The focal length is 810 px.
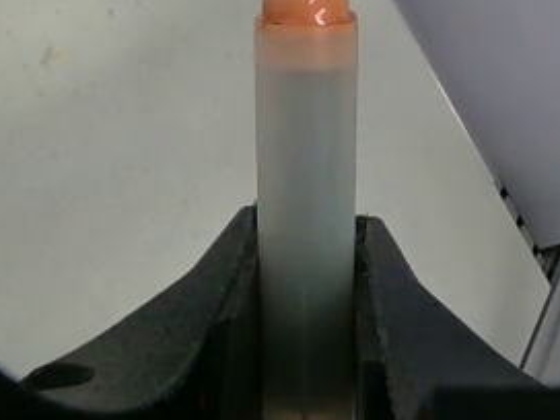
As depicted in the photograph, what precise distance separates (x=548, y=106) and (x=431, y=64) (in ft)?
0.339

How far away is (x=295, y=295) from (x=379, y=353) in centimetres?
3.2

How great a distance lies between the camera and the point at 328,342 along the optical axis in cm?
11.9

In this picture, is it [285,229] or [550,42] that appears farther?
[550,42]

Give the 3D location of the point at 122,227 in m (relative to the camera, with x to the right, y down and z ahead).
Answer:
(-0.070, 0.007, 0.370)

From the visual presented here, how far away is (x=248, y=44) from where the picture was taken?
1.521ft

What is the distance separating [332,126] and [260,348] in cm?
3.1

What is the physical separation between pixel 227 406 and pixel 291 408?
4.1 cm

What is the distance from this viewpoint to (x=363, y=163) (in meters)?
0.514

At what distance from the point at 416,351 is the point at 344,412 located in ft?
0.139

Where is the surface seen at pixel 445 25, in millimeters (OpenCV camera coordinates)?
(136, -151, 645)

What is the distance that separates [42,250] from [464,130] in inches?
15.14

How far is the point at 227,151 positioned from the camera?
1.410ft

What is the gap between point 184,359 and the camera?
0.083 m

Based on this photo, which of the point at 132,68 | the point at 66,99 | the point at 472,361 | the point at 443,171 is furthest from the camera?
the point at 443,171

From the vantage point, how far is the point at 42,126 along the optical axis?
0.353m

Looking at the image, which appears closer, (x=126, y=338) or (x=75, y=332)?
(x=126, y=338)

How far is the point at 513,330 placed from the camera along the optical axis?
0.592 meters

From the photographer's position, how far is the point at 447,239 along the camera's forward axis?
0.563m

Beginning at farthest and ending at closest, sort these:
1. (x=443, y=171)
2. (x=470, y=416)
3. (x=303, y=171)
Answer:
1. (x=443, y=171)
2. (x=303, y=171)
3. (x=470, y=416)

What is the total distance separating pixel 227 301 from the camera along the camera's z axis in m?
0.102

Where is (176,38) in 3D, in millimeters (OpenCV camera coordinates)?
(-54, -91, 424)

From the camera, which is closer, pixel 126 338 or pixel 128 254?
pixel 126 338
